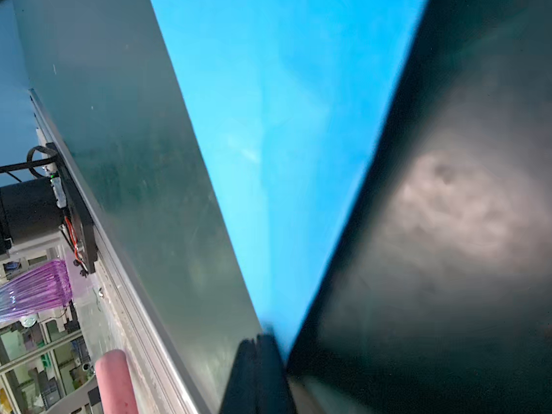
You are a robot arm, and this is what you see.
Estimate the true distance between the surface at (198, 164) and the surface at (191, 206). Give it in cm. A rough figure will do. 2
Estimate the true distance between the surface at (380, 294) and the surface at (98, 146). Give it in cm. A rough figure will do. 21
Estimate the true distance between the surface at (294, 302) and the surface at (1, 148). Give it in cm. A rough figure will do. 73
